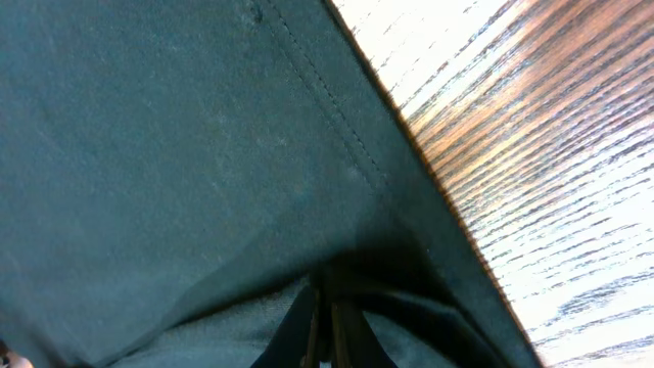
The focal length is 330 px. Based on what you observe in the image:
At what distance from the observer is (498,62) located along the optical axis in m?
0.081

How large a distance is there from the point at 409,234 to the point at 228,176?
0.075 meters

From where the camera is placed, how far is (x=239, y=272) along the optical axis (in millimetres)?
161

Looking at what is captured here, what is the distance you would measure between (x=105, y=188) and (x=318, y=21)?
0.509 ft

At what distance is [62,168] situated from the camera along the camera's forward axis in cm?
19.0

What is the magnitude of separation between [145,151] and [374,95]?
4.47 inches

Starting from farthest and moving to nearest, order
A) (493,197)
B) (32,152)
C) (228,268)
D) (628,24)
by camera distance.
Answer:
(32,152), (228,268), (493,197), (628,24)

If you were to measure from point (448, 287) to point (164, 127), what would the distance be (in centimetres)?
12.9

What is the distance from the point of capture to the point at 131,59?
13.1 cm

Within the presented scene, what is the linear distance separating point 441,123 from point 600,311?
73 mm

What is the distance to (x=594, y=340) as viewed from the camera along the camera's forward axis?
0.333 ft

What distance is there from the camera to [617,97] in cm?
7.4

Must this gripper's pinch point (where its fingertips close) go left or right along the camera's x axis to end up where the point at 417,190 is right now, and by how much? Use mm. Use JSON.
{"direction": "right", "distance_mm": 29}

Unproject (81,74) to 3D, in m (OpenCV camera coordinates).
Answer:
(-0.110, -0.049, 0.148)

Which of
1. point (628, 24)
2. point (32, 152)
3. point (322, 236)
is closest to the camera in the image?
point (628, 24)

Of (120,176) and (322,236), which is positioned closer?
(322,236)

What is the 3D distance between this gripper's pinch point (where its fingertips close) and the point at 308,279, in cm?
4.7

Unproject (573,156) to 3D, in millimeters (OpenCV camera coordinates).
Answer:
(63, -6, 83)

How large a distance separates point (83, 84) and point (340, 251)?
0.140m

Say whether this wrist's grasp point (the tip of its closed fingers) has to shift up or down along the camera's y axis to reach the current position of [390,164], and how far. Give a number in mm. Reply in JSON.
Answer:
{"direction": "up", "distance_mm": 41}

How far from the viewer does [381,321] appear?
12.8 centimetres

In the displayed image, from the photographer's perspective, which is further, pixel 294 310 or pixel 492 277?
pixel 492 277

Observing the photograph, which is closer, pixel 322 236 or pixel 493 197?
pixel 493 197

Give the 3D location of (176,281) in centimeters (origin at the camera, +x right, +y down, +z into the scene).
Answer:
(-8.5, 5.7, 19.0)

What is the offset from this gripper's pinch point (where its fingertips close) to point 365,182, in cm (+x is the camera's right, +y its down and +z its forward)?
(1.4, -3.5, 1.5)

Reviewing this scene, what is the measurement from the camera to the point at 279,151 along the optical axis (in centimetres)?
12.0

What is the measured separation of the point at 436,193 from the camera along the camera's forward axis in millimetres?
101
